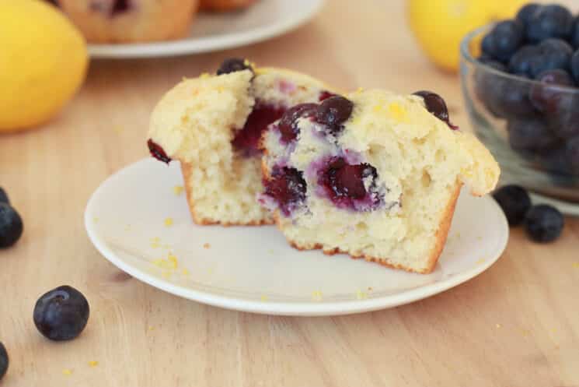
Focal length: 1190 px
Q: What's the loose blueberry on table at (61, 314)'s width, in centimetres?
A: approx. 1.6cm
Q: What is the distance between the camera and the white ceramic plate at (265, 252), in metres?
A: approx. 0.381m
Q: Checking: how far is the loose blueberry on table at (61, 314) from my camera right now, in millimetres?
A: approx. 342mm
